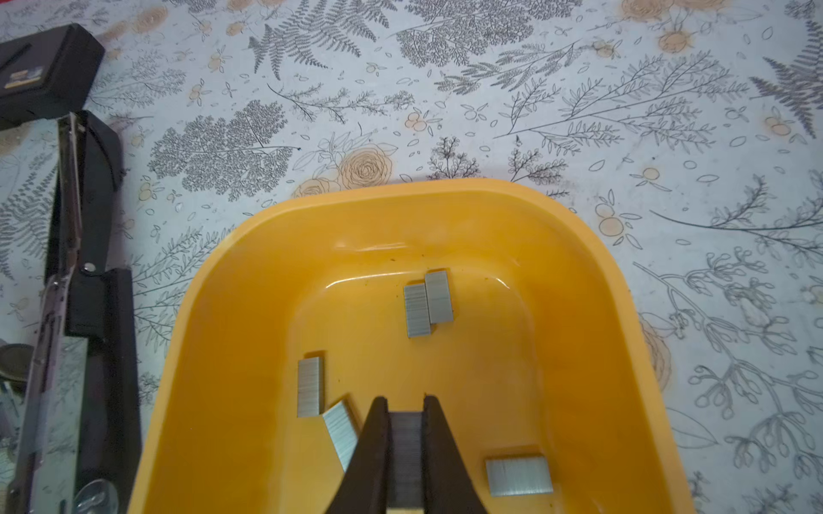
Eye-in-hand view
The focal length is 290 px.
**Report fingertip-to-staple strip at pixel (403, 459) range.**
0.017 m

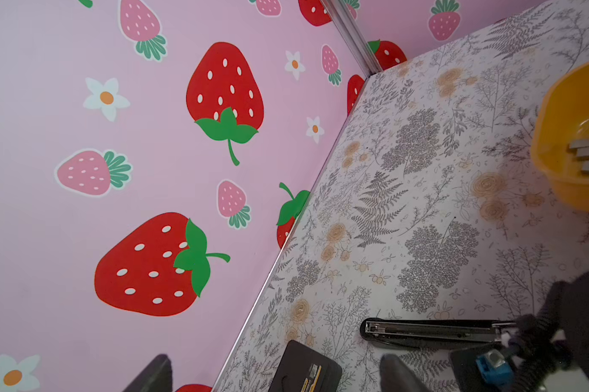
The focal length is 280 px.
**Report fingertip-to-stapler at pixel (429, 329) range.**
0.281 m

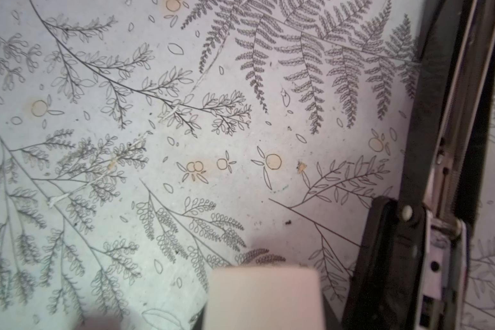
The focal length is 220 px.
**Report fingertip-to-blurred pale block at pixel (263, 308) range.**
0.033 m

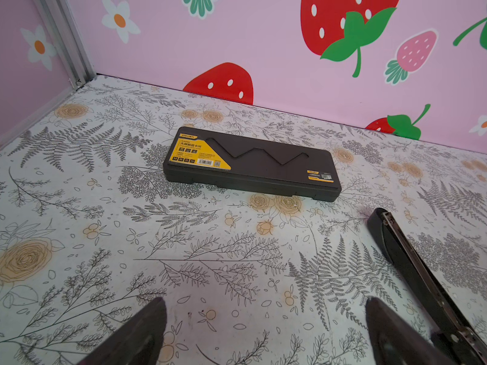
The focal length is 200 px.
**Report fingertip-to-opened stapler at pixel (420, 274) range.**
0.223 m

